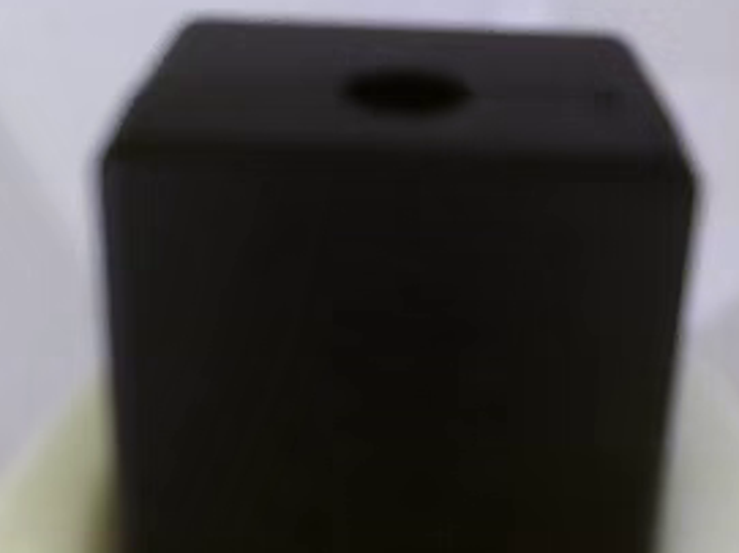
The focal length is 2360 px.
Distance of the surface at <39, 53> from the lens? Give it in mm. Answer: 150 mm.
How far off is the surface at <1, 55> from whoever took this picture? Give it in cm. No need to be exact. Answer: 15 cm.
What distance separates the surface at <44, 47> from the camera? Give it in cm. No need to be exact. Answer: 15 cm.
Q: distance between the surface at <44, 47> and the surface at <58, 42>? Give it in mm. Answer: 1 mm.
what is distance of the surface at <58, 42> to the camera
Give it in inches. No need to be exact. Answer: 6 in.
